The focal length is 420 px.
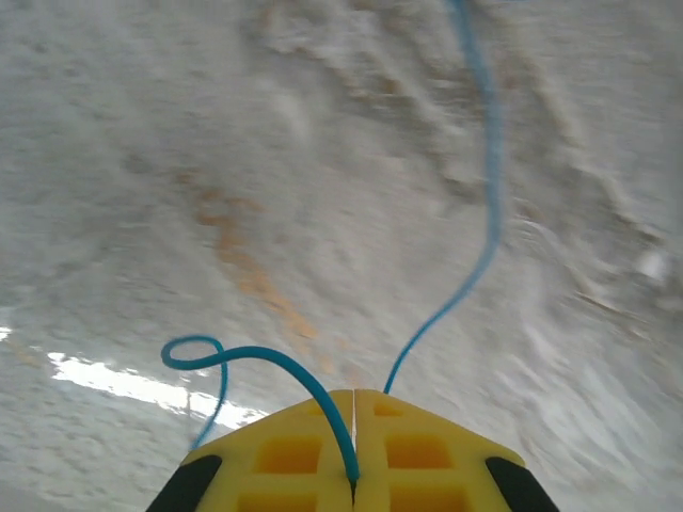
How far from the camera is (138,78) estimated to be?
0.379 ft

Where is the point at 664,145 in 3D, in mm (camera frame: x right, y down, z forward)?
(153, -53, 199)

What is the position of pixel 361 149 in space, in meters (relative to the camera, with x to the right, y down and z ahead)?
(0.005, -0.037, 0.144)

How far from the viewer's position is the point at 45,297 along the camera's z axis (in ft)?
0.39

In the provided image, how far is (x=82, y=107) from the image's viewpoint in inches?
4.42

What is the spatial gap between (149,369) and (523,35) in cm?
17.9

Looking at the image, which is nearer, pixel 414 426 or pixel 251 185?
pixel 414 426

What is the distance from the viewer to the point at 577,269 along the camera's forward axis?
0.20 meters

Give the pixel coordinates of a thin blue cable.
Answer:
[491,193]

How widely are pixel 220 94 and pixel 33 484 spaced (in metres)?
0.13

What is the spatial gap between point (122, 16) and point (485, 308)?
16.2cm

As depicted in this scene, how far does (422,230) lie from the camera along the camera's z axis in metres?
0.16

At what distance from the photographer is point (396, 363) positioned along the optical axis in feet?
0.55

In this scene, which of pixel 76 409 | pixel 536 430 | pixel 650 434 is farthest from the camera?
pixel 650 434

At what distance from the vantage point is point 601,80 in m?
0.18

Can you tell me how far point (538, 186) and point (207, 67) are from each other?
13.5cm

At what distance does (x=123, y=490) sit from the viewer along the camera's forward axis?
0.14m
